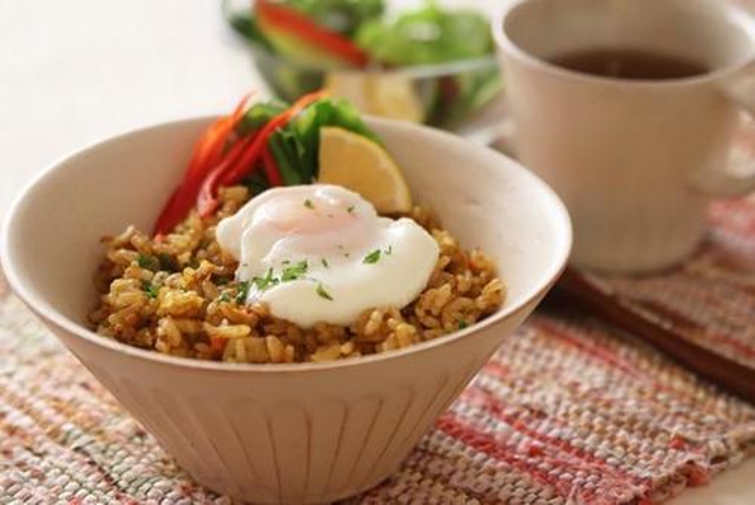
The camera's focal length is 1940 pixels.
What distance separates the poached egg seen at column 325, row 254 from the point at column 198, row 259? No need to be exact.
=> Just about 48 millimetres.
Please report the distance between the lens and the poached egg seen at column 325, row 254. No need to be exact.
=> Somewhere near 647 millimetres.
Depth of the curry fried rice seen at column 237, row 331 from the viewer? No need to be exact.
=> The camera is 608 millimetres from the curry fried rice seen at column 237, row 331.
